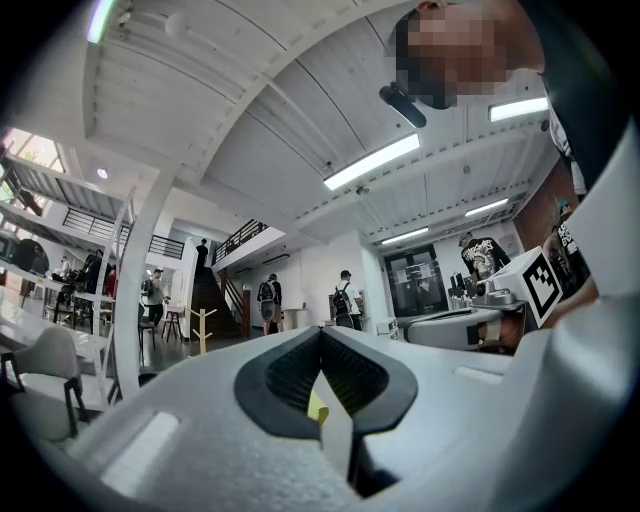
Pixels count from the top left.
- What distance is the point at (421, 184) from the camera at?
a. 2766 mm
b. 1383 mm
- a. 2766 mm
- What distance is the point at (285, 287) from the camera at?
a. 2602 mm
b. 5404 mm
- b. 5404 mm
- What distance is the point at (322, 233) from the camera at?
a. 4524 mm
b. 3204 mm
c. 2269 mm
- a. 4524 mm
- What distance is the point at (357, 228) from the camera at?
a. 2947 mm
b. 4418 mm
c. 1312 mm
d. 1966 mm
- b. 4418 mm
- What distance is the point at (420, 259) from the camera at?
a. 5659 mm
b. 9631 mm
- a. 5659 mm
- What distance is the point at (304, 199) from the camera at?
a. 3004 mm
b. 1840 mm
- a. 3004 mm
